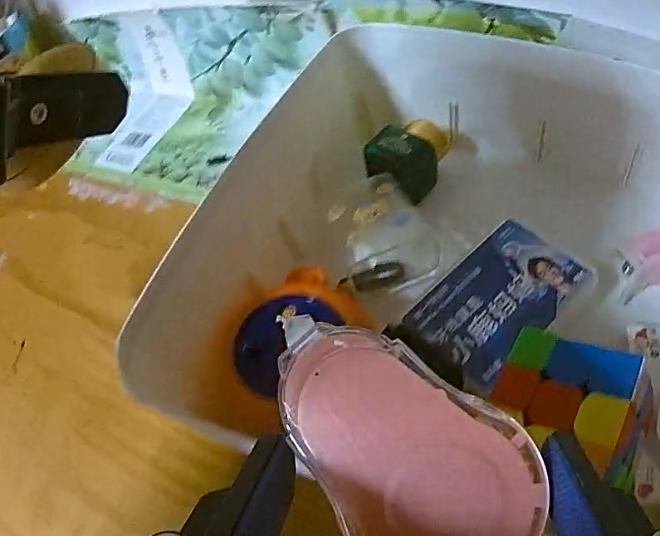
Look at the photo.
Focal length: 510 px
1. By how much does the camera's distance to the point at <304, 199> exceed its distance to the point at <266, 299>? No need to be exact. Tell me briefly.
43 mm.
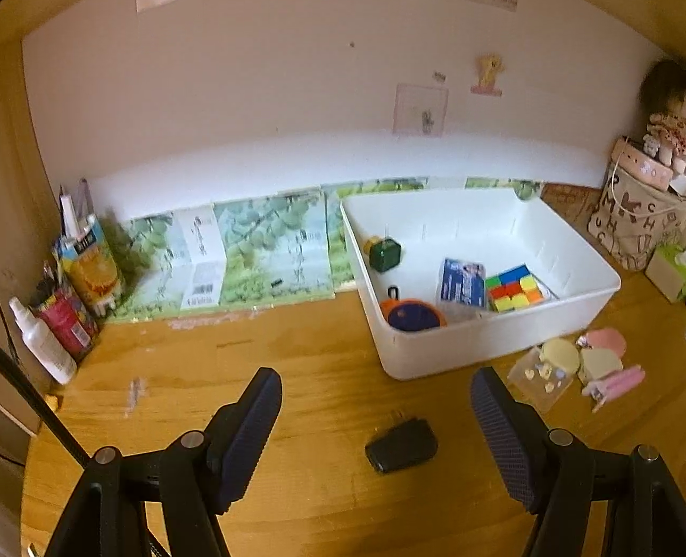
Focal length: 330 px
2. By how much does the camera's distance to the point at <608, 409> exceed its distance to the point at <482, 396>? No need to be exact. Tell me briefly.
157 mm.
